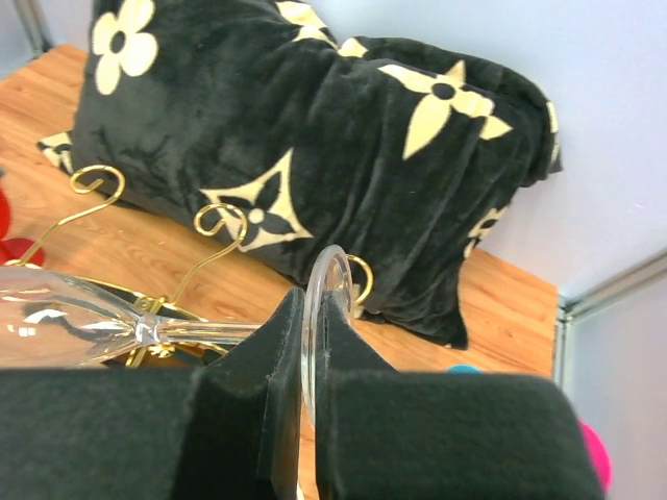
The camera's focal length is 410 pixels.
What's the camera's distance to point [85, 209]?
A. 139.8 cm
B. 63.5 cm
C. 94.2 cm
B. 63.5 cm

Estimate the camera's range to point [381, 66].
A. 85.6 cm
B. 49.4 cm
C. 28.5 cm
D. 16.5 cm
B. 49.4 cm

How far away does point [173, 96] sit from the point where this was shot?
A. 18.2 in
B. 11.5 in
A. 18.2 in

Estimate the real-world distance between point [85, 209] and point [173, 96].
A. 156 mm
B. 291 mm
B. 291 mm

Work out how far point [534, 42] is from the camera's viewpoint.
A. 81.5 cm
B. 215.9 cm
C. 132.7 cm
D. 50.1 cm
D. 50.1 cm

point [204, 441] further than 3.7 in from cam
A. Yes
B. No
B. No

